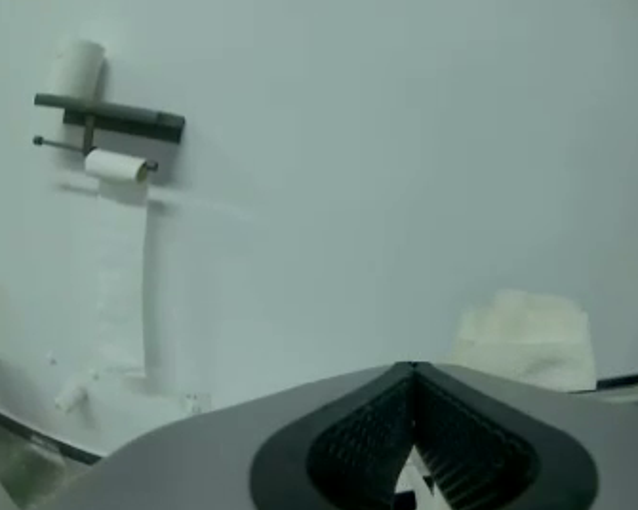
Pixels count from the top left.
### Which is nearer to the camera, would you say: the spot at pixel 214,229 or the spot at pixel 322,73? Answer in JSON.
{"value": "spot at pixel 322,73"}

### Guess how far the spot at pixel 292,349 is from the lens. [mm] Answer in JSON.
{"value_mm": 656}

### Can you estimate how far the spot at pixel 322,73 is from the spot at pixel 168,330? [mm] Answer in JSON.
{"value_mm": 619}

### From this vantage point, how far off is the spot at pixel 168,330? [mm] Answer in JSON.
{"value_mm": 638}

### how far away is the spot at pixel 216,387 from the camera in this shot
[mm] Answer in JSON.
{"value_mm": 685}

